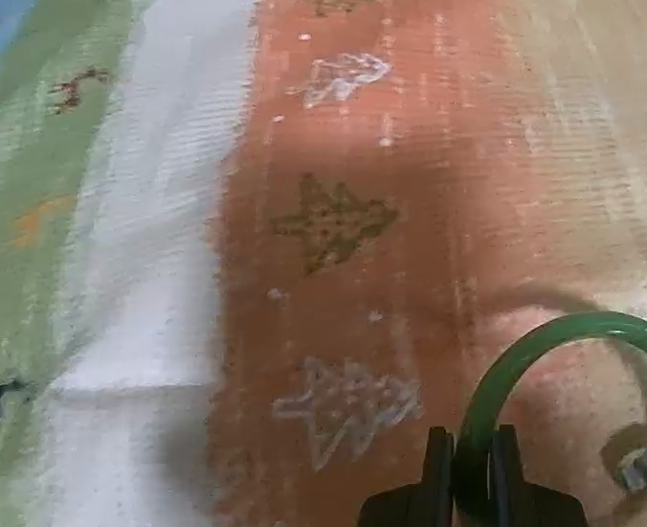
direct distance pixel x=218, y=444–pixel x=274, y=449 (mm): 18
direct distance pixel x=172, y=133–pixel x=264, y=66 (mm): 49
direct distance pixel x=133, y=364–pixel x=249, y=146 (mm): 93
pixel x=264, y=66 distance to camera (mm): 249
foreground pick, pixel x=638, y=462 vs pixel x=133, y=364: pixel x=638, y=462
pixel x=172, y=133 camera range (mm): 242
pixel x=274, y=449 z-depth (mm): 169
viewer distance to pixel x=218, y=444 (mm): 173
